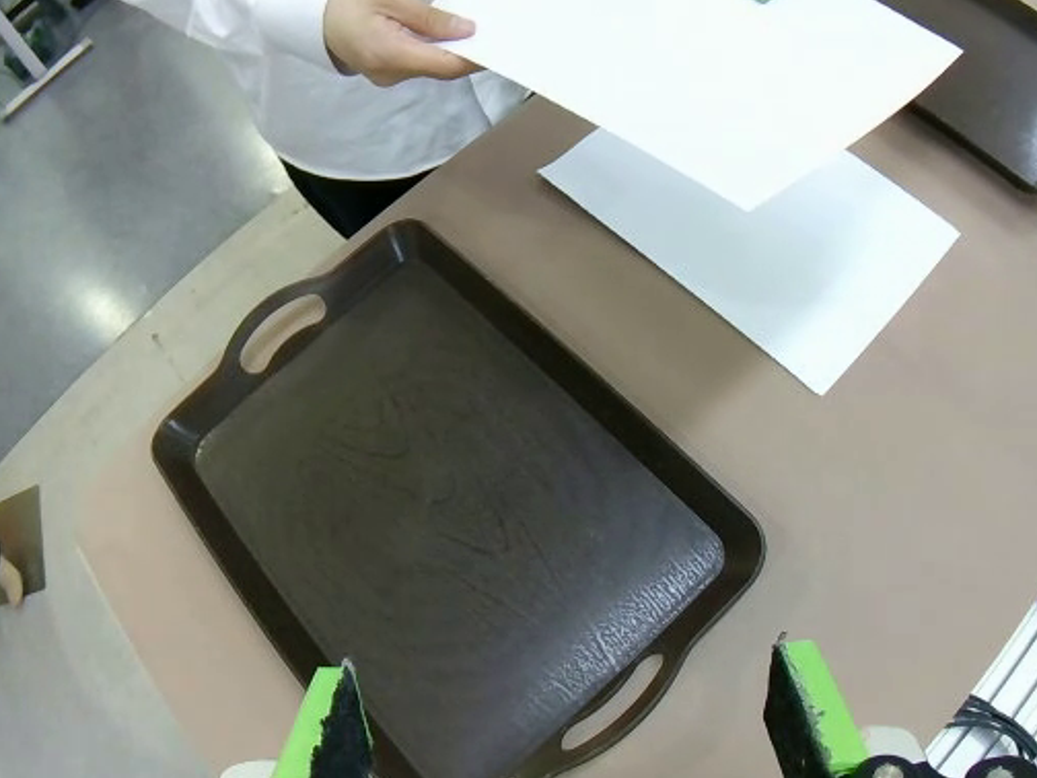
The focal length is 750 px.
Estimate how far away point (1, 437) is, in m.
1.692
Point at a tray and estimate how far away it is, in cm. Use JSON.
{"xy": [463, 532], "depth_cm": 50.9}
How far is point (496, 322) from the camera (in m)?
0.560
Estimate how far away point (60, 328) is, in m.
1.791
